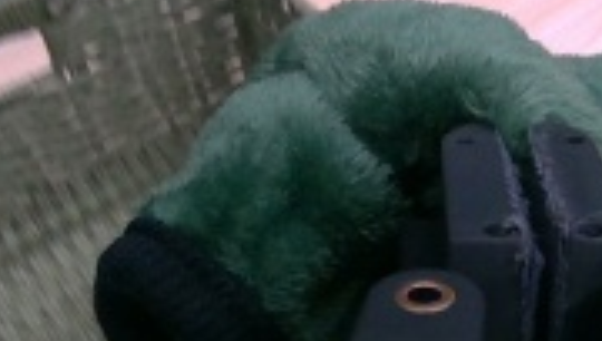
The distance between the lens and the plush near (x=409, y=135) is 12 centimetres.
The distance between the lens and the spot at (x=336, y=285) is 11 centimetres.
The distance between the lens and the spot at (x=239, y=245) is 11 centimetres.
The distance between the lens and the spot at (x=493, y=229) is 8 centimetres.
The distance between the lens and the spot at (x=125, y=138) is 40 centimetres.
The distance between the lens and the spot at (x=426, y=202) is 11 centimetres.
